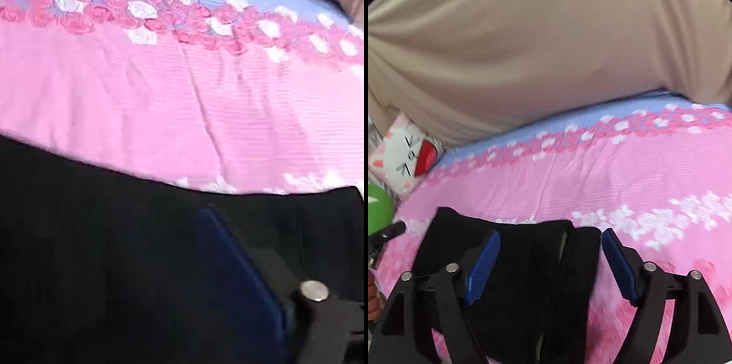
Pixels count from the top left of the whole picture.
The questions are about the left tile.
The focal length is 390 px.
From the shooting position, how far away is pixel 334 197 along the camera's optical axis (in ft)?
0.938

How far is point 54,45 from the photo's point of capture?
335 millimetres

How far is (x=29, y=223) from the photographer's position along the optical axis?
0.199m

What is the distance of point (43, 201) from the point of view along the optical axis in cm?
20.8

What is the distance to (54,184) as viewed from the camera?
8.54 inches

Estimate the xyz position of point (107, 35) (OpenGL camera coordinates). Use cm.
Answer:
(-7.2, 15.0, -37.6)

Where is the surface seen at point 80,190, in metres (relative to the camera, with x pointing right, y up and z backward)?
(-0.059, -0.005, -0.222)

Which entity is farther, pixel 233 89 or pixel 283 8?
pixel 283 8

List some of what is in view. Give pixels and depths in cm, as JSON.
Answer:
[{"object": "black pants", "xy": [87, 325], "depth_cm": 18.6}]

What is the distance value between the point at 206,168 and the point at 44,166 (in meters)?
0.145

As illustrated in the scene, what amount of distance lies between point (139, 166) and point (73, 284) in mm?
125

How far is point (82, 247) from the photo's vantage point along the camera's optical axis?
0.669 ft

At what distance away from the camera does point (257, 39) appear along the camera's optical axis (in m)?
0.488

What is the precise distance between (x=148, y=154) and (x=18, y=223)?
134mm

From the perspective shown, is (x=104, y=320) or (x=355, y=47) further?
(x=355, y=47)

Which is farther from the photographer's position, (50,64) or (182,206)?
(50,64)

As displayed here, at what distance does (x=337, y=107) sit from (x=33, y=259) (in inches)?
16.45

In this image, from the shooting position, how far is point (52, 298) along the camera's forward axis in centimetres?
18.6
